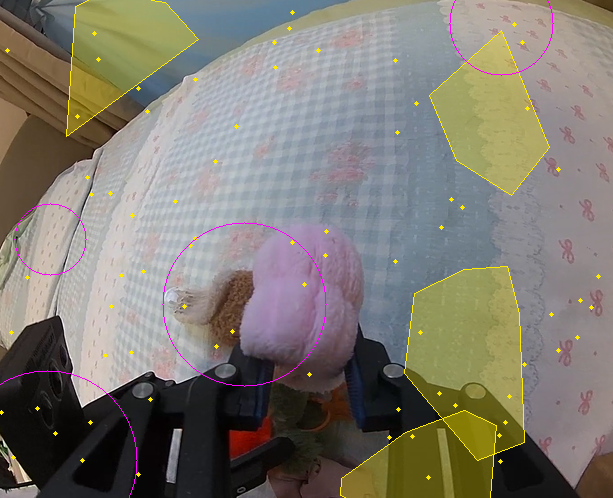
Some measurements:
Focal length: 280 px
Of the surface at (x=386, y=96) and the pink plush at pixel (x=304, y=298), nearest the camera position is the pink plush at pixel (x=304, y=298).
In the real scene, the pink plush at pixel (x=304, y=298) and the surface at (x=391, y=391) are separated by 4.1 cm, point to point.
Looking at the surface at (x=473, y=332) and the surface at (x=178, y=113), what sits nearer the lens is the surface at (x=473, y=332).
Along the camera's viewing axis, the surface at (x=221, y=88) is 36.2 cm out.
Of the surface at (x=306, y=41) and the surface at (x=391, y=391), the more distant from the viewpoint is the surface at (x=306, y=41).
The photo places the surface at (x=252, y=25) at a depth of 52.7 cm.
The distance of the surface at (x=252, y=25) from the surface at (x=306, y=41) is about 39.7 cm.
